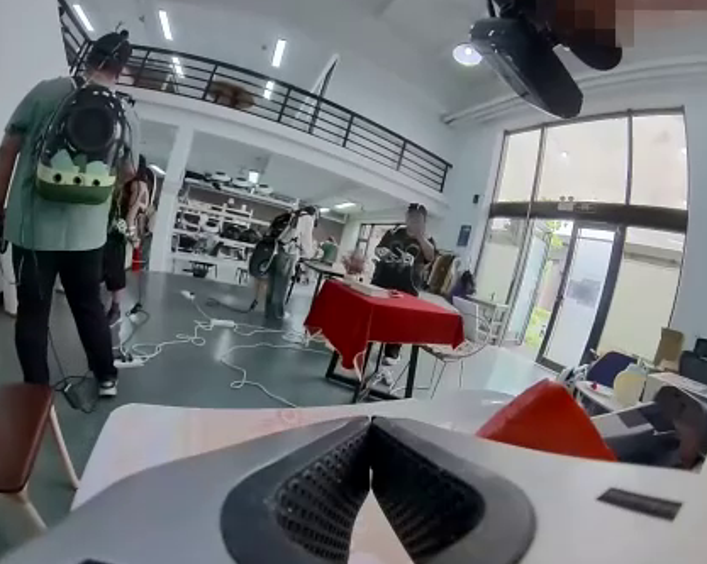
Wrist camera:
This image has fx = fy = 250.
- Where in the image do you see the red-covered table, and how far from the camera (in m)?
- (382,320), 1.31 meters
